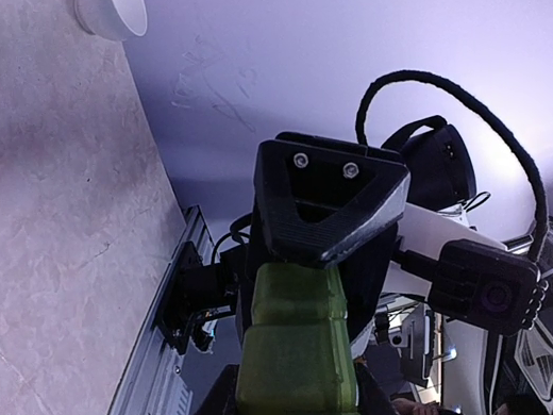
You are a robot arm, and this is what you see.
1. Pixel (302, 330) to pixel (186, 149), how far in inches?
24.3 in
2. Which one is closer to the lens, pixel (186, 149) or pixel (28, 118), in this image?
Pixel (28, 118)
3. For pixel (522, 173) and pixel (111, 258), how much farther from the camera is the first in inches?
12.4 in
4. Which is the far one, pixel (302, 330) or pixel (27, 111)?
Pixel (27, 111)
